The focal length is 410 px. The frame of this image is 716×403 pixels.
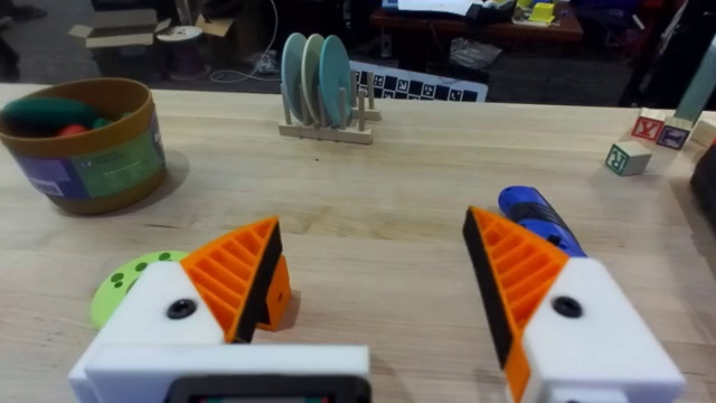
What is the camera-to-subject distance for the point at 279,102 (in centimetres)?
64.4

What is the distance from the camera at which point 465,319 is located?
33.3 centimetres

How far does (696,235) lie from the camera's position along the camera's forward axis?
0.416 meters

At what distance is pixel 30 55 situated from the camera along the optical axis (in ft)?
10.660

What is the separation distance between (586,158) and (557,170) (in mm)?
57

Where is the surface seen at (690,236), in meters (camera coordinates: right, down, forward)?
(0.332, 0.042, 0.414)

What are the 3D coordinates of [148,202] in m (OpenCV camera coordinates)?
(-0.236, 0.008, 0.450)

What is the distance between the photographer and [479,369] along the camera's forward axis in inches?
11.78

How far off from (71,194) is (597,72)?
332.9cm

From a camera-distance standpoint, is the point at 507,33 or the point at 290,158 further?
the point at 507,33

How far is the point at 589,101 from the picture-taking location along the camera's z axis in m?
2.541

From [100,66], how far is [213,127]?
9.924 feet

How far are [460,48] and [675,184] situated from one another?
151.9cm

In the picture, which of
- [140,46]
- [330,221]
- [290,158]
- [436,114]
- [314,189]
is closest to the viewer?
[330,221]

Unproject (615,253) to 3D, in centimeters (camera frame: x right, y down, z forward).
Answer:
(24.3, 5.6, 39.3)

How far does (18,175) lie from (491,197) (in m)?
0.560

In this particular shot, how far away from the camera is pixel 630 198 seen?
46.3 cm

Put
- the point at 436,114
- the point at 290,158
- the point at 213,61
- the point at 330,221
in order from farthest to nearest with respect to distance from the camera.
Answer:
the point at 213,61 > the point at 436,114 > the point at 290,158 > the point at 330,221

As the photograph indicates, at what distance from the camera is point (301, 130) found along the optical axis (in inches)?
21.79

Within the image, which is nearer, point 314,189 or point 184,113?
point 314,189

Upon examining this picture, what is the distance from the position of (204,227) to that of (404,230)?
0.669 feet

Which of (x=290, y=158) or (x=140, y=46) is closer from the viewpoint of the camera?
(x=290, y=158)

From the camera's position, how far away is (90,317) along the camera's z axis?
33.3cm
